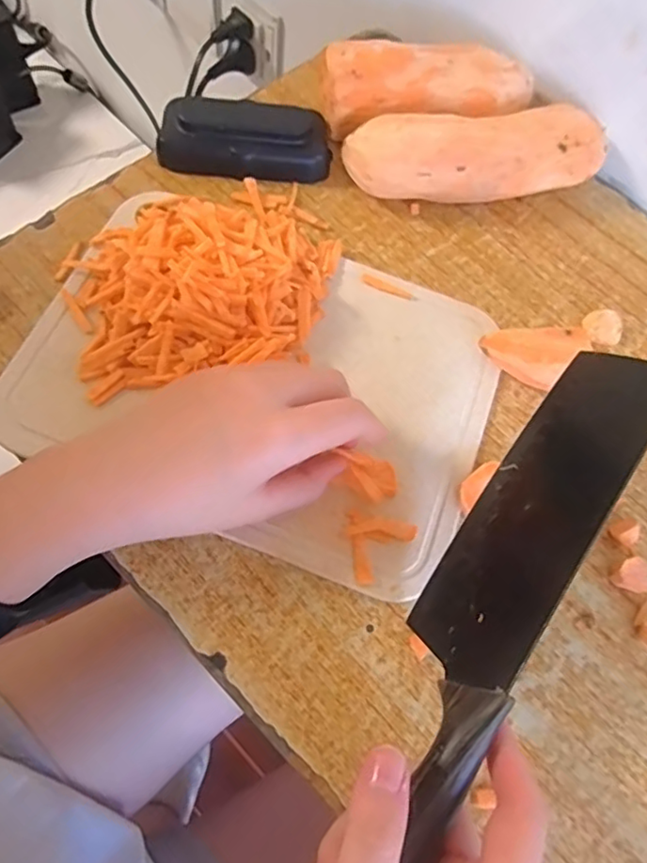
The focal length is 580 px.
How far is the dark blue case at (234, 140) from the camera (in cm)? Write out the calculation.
Edges: (157, 134), (329, 145)
Real span ≈ 10.1 cm
Span in the image = √((329 − 157)² + (145 − 134)²) = 172 px
Distance = focal length × real span ÷ span in the image = 580 × 10.1 ÷ 172 = 34.1 cm
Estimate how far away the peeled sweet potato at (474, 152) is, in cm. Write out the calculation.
Edges: (343, 164), (606, 147)
Real span ≈ 15.6 cm
Span in the image = √((606 − 343)² + (164 − 147)²) = 264 px
Distance = focal length × real span ÷ span in the image = 580 × 15.6 ÷ 264 = 34.3 cm
